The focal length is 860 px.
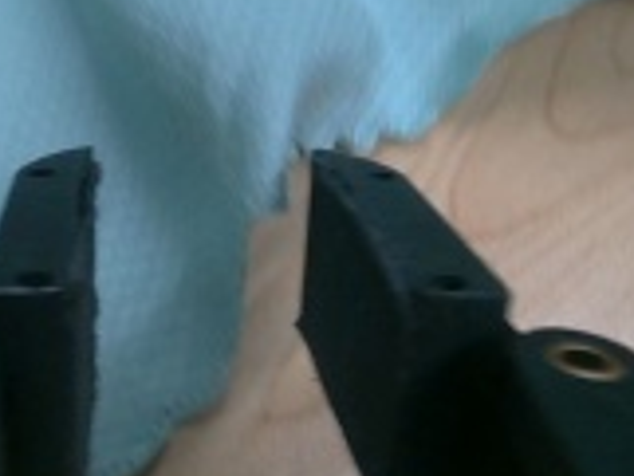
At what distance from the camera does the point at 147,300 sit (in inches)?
4.34

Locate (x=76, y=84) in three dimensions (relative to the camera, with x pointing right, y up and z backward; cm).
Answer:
(-3.7, 2.4, -12.6)

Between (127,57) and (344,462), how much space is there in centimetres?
6.7

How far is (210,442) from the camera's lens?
0.403ft

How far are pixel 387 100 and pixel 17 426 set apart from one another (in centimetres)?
8.8

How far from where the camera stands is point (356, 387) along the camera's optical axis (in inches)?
3.51

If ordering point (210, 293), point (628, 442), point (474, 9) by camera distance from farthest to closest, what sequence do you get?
point (474, 9) > point (210, 293) > point (628, 442)

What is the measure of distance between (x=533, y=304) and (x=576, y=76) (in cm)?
4.8

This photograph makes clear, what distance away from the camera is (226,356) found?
0.11 metres

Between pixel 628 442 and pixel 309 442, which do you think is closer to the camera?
pixel 628 442

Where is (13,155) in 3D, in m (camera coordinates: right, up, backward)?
(-0.044, 0.012, -0.119)

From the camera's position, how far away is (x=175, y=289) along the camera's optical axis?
112mm

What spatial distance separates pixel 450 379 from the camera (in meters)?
0.08

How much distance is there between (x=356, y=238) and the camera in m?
0.09

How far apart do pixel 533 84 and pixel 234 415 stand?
0.09 metres

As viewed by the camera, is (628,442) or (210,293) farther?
(210,293)

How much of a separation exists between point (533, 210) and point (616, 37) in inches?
1.78

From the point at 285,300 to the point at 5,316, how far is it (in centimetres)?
5.5

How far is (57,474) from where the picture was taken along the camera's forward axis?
0.08m

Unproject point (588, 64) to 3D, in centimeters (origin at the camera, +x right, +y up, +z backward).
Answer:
(4.9, 3.3, -17.3)

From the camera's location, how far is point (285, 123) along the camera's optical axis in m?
0.11

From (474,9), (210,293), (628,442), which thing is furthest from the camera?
(474,9)
